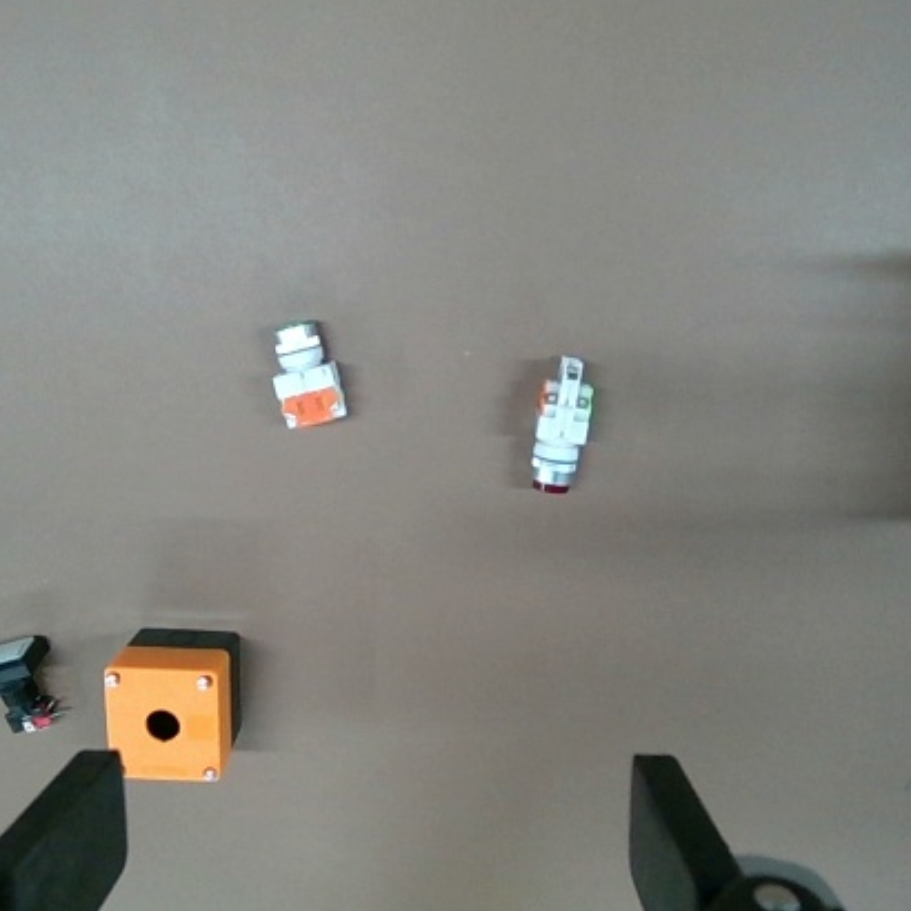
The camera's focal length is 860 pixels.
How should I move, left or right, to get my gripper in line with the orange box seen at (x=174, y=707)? left
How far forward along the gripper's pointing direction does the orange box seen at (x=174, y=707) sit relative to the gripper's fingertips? 0.365 m
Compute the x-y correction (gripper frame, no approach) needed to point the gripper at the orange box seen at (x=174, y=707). left 0.151 m, down 0.114 m
